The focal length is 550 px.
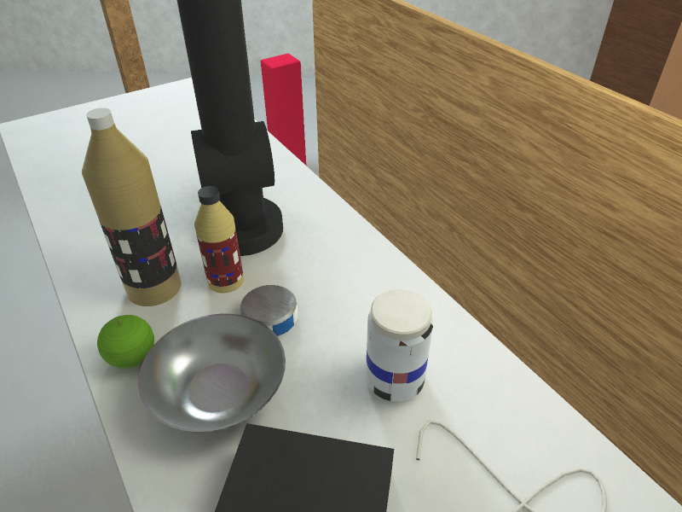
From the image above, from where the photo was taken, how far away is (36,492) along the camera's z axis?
1552 mm

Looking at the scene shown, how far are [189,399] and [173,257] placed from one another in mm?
240

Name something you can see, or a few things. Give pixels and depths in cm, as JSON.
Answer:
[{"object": "bottle", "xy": [218, 242], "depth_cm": 83.3}, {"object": "jar", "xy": [398, 344], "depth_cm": 66.3}, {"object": "bowl", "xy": [211, 373], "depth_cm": 77.7}, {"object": "can", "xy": [271, 307], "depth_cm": 82.9}]

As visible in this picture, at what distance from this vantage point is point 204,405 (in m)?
0.738

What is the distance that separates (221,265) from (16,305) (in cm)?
162.7

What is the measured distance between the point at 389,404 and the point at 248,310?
0.248 m

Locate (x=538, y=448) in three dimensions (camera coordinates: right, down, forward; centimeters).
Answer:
(24.7, 24.0, 69.2)

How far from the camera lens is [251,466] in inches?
24.25

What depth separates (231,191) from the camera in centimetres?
91.3

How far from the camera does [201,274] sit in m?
0.936

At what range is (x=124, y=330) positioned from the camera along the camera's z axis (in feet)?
2.472

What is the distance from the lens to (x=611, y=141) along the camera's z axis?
3.124 feet

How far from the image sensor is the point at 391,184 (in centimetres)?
161.3

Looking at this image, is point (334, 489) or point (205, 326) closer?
point (334, 489)

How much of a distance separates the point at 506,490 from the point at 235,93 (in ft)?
2.080

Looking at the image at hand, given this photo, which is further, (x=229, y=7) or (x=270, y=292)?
(x=270, y=292)

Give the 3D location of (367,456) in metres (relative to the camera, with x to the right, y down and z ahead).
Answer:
(0.030, 0.225, 0.624)

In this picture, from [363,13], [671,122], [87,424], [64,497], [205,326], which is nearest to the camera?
[205,326]
